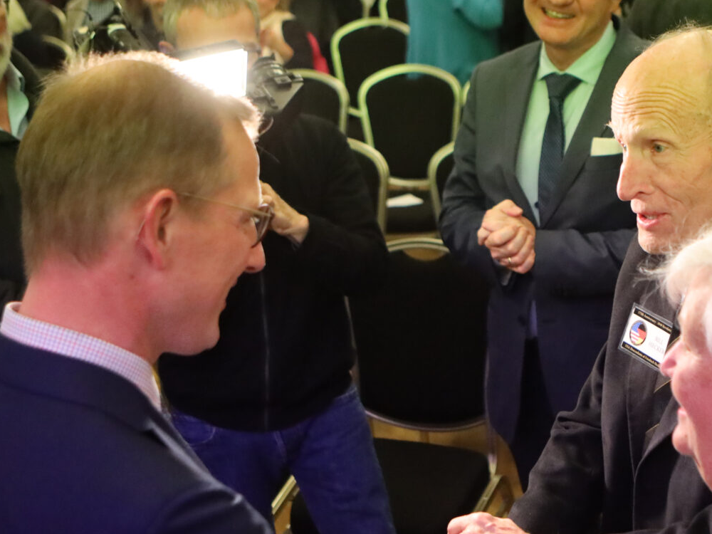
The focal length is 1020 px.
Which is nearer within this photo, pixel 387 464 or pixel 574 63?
pixel 574 63

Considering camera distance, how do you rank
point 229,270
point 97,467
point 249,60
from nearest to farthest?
point 97,467 → point 229,270 → point 249,60

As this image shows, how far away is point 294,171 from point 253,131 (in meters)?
0.83

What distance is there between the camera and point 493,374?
2380 millimetres

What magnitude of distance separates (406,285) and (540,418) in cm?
58

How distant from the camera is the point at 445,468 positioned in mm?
2541

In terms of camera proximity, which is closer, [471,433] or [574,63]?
[574,63]

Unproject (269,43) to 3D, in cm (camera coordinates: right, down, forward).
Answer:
(-34, -91, 424)

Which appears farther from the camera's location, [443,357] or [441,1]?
[441,1]

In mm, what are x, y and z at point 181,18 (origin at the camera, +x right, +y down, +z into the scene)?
(-362, -523, 2226)

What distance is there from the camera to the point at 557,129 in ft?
7.21

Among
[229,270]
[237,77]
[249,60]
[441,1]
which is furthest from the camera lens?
[441,1]

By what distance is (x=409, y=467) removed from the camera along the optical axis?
2.56 metres

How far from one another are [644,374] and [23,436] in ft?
2.86

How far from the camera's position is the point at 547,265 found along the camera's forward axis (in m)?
2.10

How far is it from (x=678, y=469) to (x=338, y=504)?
91 cm

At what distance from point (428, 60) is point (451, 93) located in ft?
1.78

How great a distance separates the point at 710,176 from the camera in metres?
1.46

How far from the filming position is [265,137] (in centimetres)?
205

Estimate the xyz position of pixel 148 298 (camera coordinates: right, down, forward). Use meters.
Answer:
(-0.21, 0.03, 1.06)

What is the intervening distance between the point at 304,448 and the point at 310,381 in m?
0.16

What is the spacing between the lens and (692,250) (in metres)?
1.10

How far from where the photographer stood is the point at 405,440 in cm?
274
